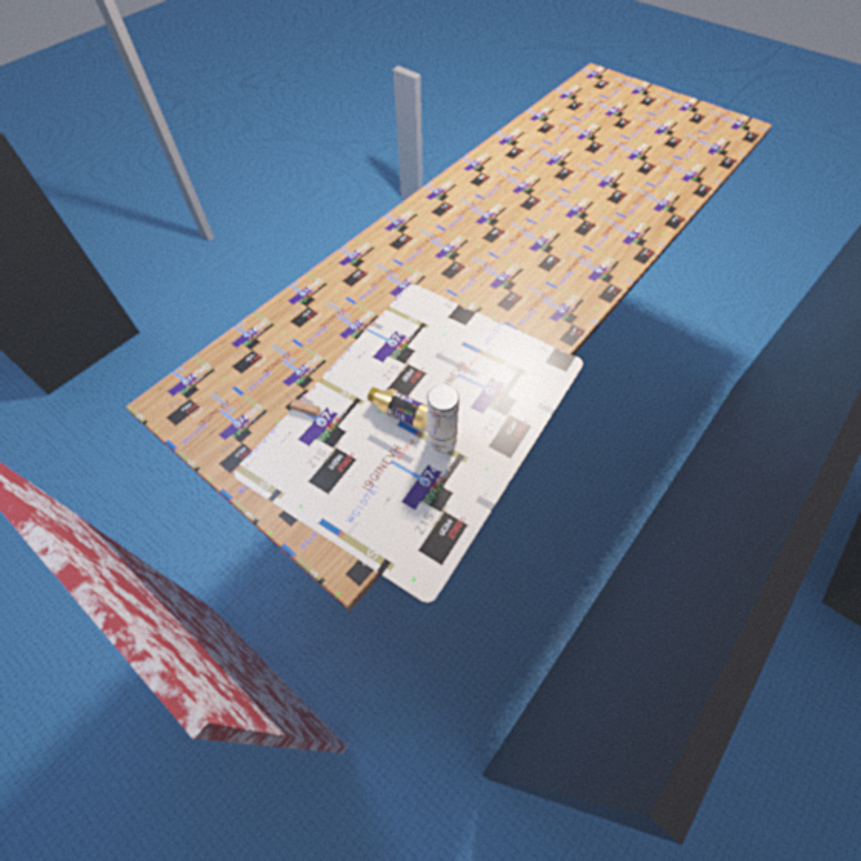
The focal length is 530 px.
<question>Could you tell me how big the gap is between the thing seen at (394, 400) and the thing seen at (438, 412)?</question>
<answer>13mm</answer>
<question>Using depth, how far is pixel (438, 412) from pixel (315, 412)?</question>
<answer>260mm</answer>
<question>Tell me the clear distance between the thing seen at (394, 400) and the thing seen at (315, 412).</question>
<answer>87mm</answer>
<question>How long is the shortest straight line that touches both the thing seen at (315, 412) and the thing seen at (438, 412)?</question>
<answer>206mm</answer>
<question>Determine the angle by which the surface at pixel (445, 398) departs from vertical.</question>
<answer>89°</answer>
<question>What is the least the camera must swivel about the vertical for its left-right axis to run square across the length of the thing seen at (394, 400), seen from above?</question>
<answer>61°</answer>
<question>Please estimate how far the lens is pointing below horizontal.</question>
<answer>58°</answer>
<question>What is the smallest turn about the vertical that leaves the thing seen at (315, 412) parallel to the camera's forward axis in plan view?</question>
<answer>71°</answer>
